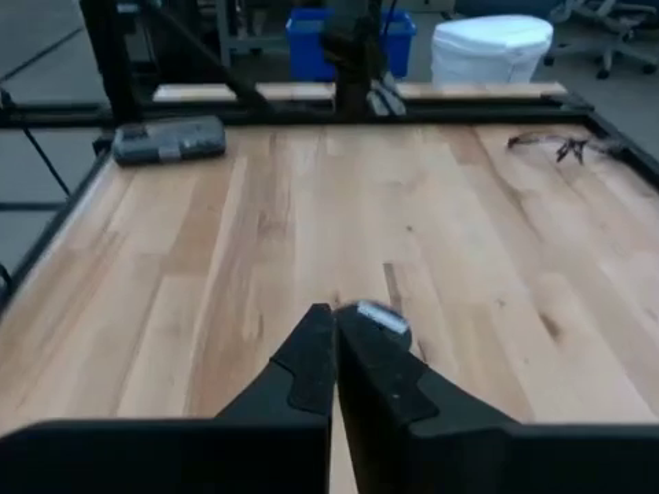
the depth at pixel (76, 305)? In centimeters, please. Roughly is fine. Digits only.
40

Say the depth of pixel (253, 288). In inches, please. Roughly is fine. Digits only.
17

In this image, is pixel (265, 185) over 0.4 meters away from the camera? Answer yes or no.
yes

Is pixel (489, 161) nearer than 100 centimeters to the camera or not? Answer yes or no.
yes

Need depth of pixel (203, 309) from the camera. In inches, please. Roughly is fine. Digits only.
16

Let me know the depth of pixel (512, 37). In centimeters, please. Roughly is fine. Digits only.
166

